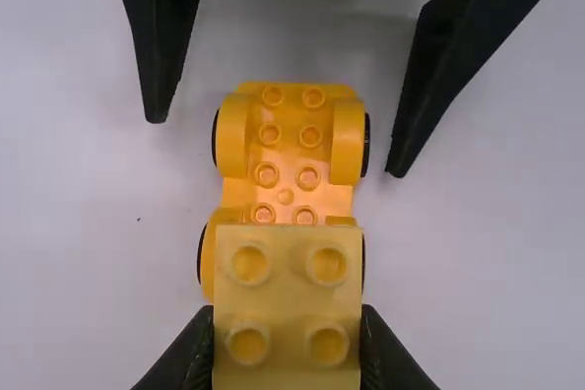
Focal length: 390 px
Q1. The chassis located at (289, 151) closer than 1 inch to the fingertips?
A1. No.

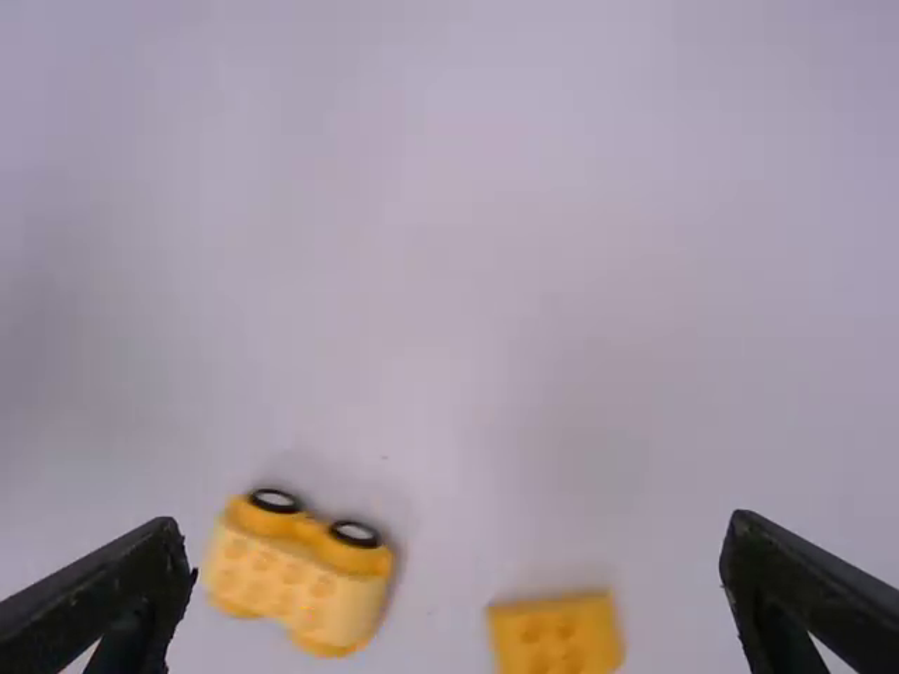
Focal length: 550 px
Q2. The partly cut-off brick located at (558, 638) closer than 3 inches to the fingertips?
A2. No.

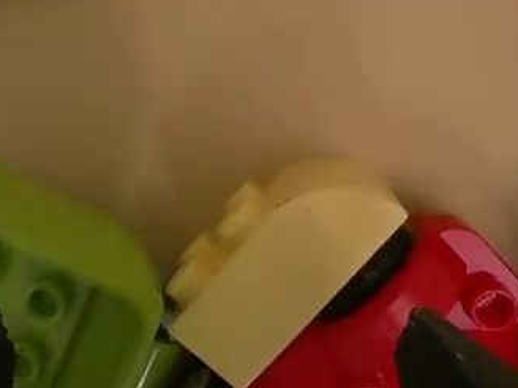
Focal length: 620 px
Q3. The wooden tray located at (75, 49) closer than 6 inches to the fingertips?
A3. Yes.

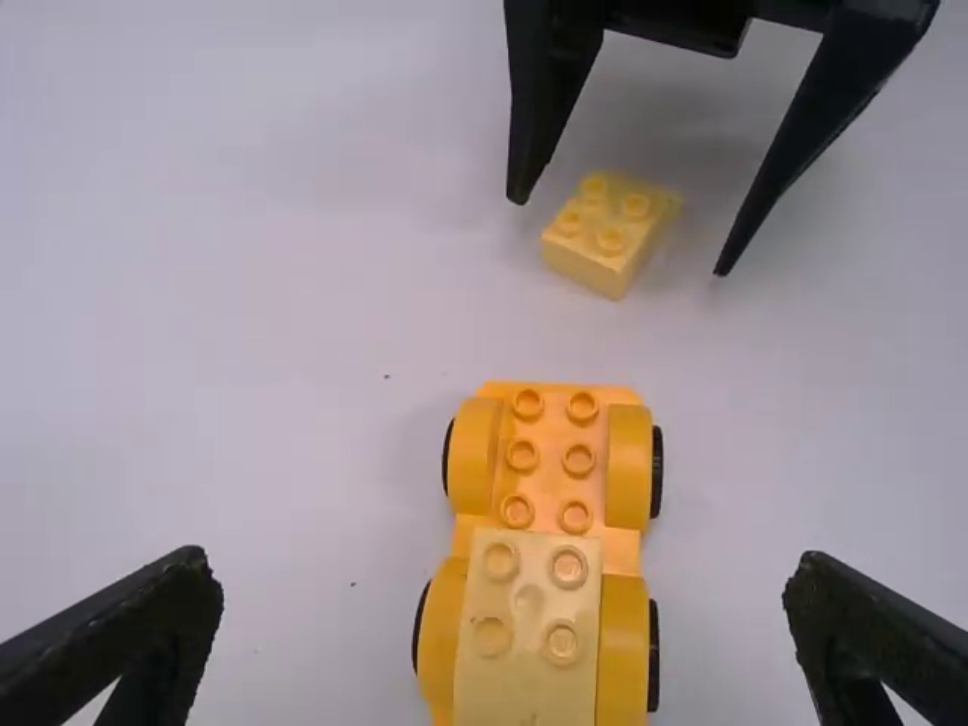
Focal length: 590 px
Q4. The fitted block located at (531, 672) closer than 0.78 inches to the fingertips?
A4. No.

